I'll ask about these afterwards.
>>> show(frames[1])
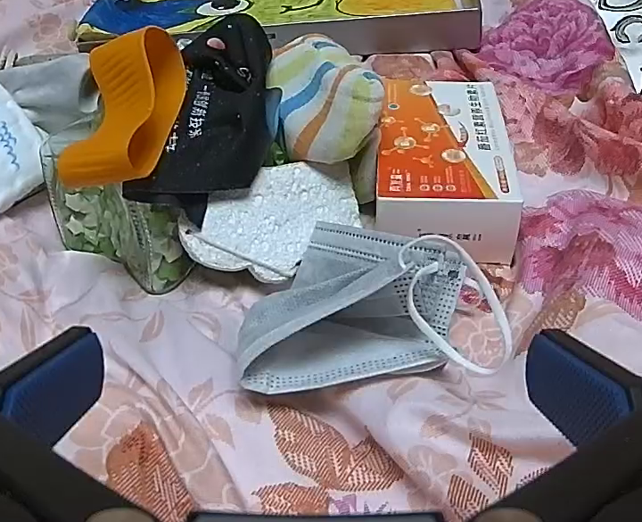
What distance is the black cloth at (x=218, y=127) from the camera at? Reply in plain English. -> From the viewpoint of this photo, the black cloth at (x=218, y=127) is 32.6 cm away.
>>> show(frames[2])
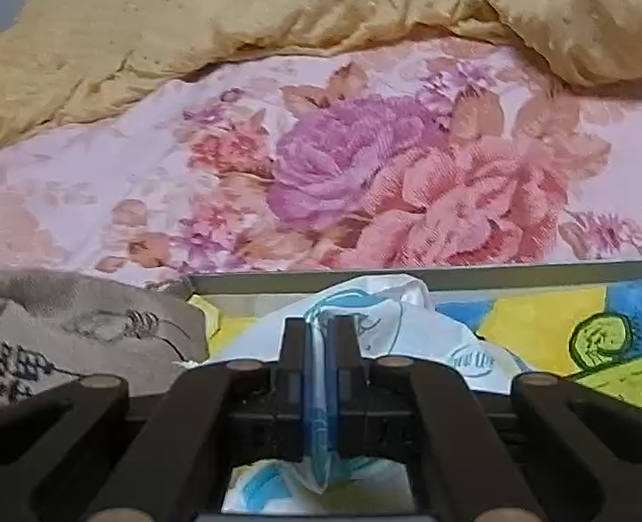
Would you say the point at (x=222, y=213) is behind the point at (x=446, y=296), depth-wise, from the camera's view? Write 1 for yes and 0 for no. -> 1
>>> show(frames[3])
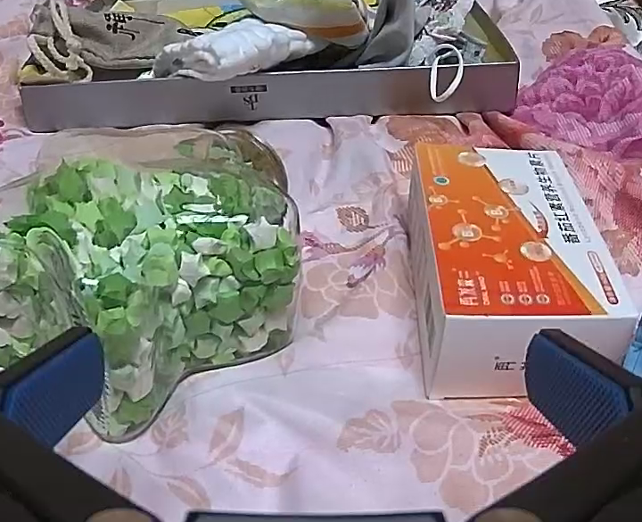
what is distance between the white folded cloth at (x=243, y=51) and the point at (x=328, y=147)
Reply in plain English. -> A string stretched from the white folded cloth at (x=243, y=51) to the point at (x=328, y=147) would measure 7.8 cm.
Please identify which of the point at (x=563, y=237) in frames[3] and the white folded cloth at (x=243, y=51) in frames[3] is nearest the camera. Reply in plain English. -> Checking the point at (x=563, y=237) in frames[3] against the white folded cloth at (x=243, y=51) in frames[3], the one with less depth is the point at (x=563, y=237) in frames[3].
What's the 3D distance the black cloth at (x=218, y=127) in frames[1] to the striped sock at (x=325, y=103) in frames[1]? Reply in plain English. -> The direct distance between the black cloth at (x=218, y=127) in frames[1] and the striped sock at (x=325, y=103) in frames[1] works out to 6.0 cm.
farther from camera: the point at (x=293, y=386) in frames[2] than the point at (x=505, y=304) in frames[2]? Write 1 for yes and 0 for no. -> 0
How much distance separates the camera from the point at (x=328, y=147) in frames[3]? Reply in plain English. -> The point at (x=328, y=147) in frames[3] appears at a camera distance of 40.0 cm.
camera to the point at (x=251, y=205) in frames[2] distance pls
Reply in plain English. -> Looking through the camera, the point at (x=251, y=205) in frames[2] is about 48.8 cm away.
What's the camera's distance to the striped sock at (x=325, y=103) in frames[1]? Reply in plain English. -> The striped sock at (x=325, y=103) in frames[1] appears at a camera distance of 34.5 cm.
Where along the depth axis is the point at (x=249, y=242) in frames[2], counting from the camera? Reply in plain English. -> The picture puts the point at (x=249, y=242) in frames[2] at a depth of 47.2 cm.
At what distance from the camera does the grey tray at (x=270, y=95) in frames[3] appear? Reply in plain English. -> The estimated depth of the grey tray at (x=270, y=95) in frames[3] from the camera is 41.9 cm.
